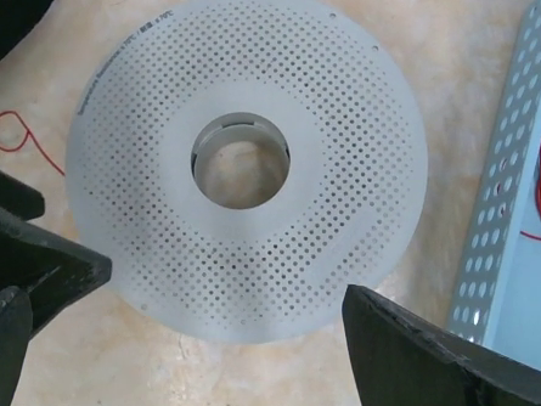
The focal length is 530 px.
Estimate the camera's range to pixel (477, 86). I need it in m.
Roughly 0.371 m from the viewpoint.
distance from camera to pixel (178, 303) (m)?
Its depth is about 0.280 m.
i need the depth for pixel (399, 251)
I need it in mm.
Somewhere near 287 mm.
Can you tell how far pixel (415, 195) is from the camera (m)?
0.291 m from the camera.
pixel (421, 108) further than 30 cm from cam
Yes.
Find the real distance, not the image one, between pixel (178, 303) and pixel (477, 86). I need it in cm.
Approximately 24.5 cm.
